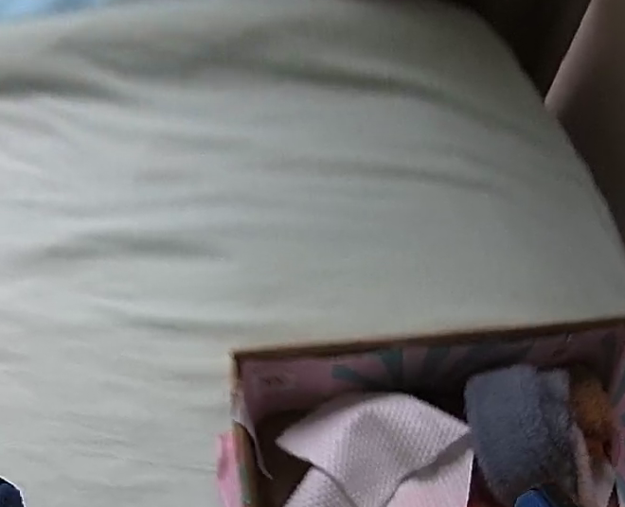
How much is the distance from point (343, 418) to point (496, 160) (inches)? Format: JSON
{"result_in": 14.7}

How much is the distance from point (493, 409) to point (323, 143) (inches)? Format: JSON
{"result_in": 13.2}

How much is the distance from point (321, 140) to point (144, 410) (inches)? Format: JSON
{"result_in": 12.7}

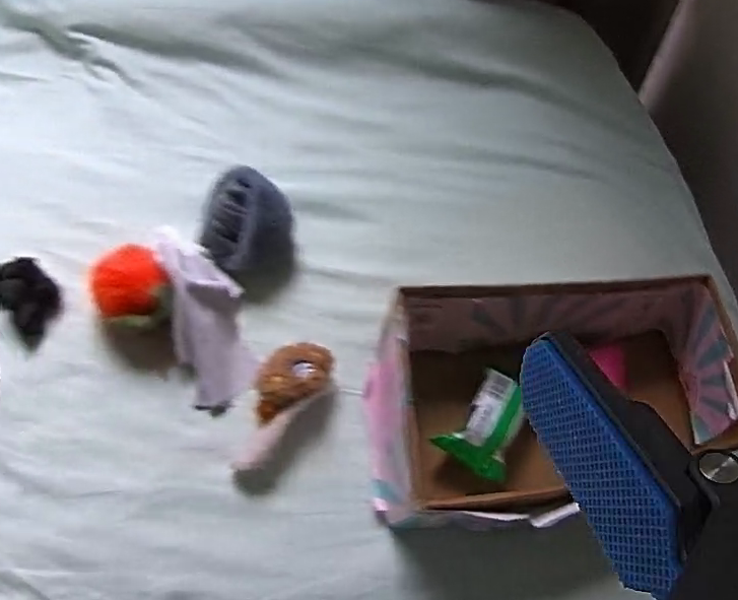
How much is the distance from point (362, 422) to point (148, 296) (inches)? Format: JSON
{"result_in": 8.2}

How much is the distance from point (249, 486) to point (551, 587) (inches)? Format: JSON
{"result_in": 10.5}

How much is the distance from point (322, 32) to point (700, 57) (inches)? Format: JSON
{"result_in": 24.8}

